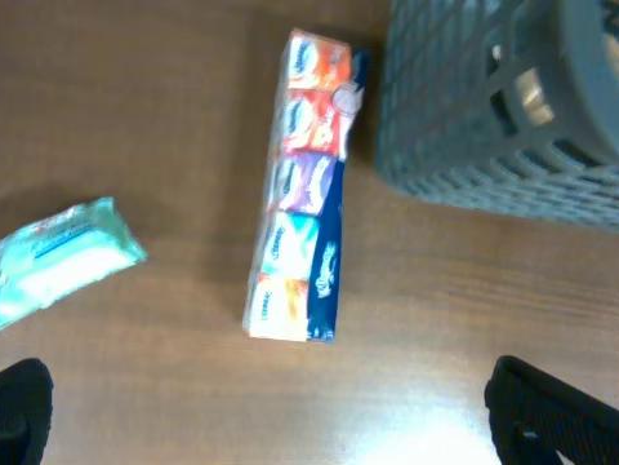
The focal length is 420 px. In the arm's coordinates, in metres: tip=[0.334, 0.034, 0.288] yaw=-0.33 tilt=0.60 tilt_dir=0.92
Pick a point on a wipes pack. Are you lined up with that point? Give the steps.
Wipes pack: at (290, 311)
Where the gripper would land if lowered straight down: (214, 303)
Error right in the image: about 0.059 m
Error up in the image: about -0.004 m
Image right, in the arm's axes = (cos(yaw), sin(yaw)) = (cos(-0.33), sin(-0.33)) = (0.946, -0.324)
Image up, in the arm's axes = (-sin(yaw), cos(yaw)) = (0.324, 0.946)
Move = error right * image right + error up * image up = 0.059 * (0.946, -0.324) + (-0.004) * (0.324, 0.946) = (0.055, -0.023) m
Target = tip + move = (0.334, 0.034) + (0.055, -0.023) = (0.389, 0.011) m
Length of the move = sqrt(0.055^2 + (-0.023)^2) = 0.060 m
Lined up (within 0.02 m)? 0.060 >= 0.02, so no
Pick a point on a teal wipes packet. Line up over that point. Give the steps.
Teal wipes packet: at (79, 246)
Where the gripper would land if lowered straight down: (214, 303)
Error right in the image: about -0.107 m
Error up in the image: about 0.046 m
Image right, in the arm's axes = (cos(yaw), sin(yaw)) = (cos(-0.33), sin(-0.33)) = (0.946, -0.324)
Image up, in the arm's axes = (-sin(yaw), cos(yaw)) = (0.324, 0.946)
Move = error right * image right + error up * image up = -0.107 * (0.946, -0.324) + 0.046 * (0.324, 0.946) = (-0.086, 0.078) m
Target = tip + move = (0.334, 0.034) + (-0.086, 0.078) = (0.248, 0.112) m
Length of the move = sqrt((-0.086)^2 + 0.078^2) = 0.116 m
Already lined up (within 0.02 m)? 0.116 >= 0.02, so no
